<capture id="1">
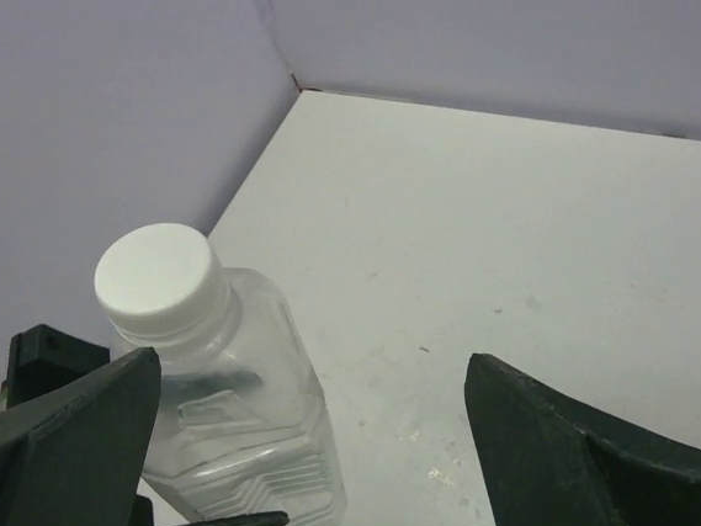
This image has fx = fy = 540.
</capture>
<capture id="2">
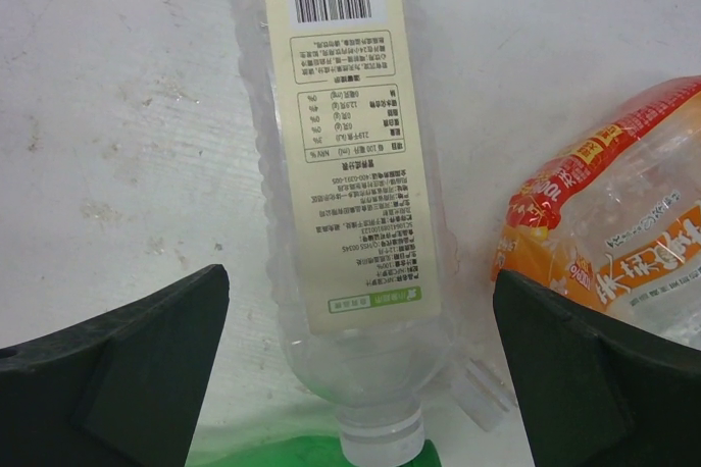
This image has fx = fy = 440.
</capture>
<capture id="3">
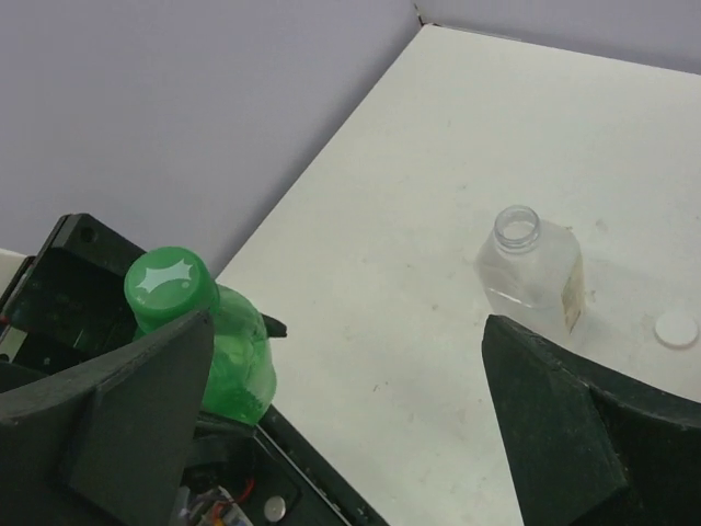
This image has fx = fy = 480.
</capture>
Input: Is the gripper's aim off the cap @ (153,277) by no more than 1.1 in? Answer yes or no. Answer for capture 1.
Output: no
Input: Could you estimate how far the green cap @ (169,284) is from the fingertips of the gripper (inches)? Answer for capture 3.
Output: about 2.6 in
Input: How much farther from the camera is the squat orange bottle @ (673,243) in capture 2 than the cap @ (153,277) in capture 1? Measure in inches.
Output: 1.4 in
